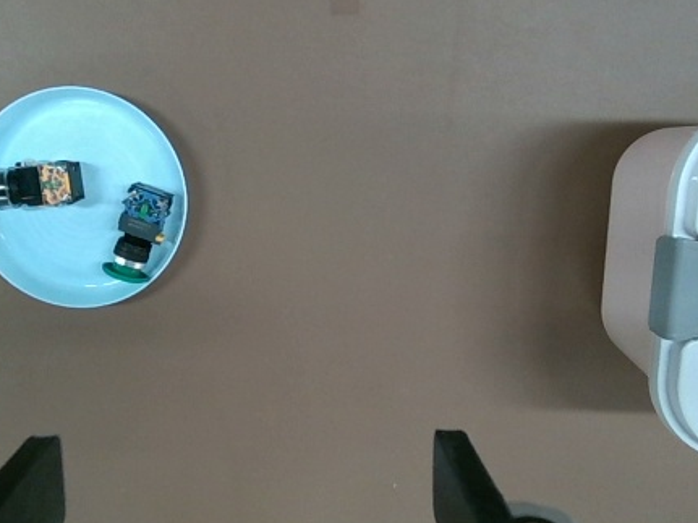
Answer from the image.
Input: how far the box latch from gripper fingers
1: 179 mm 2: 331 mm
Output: 2
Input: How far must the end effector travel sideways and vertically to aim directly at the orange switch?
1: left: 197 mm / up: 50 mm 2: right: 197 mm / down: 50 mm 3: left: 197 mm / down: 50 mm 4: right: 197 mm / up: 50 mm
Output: 1
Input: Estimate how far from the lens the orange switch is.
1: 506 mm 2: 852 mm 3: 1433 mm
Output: 1
